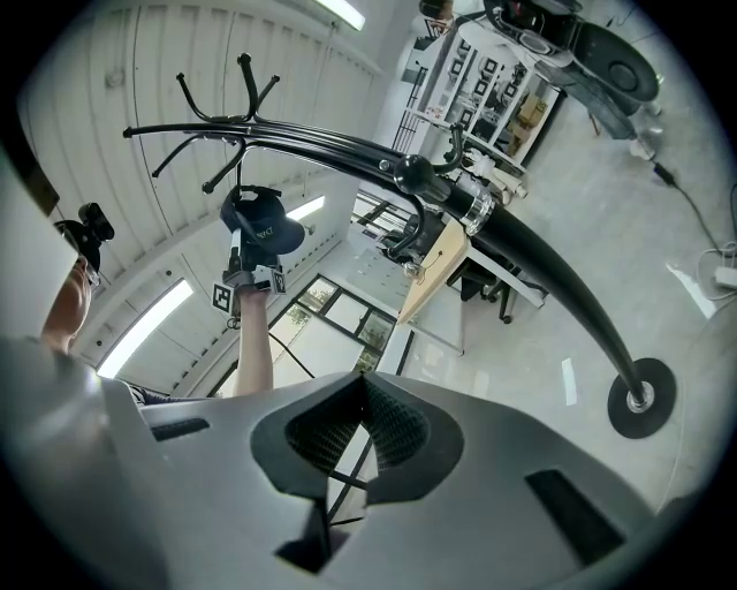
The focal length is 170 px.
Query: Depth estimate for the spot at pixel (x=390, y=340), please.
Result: approx. 3340 millimeters
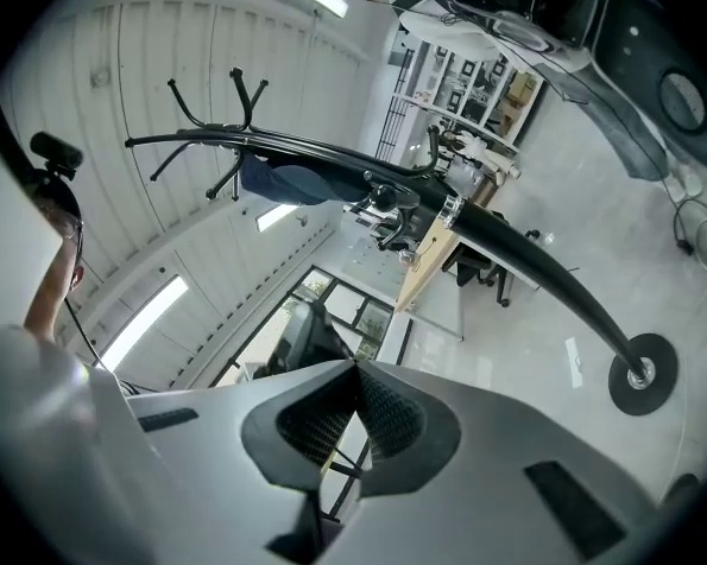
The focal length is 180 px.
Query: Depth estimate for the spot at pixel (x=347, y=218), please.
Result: approx. 5043 millimeters
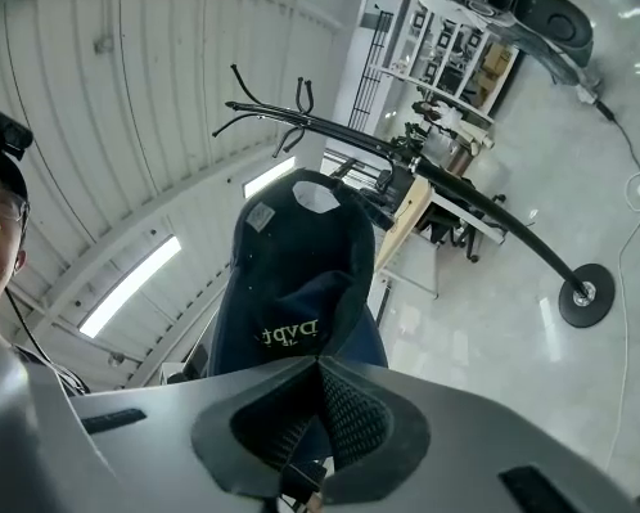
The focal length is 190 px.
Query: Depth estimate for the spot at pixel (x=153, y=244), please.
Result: approx. 1747 millimeters
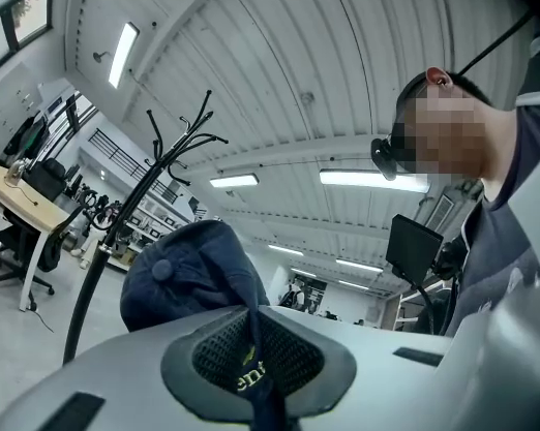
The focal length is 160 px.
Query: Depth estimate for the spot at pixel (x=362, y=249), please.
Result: approx. 3731 millimeters
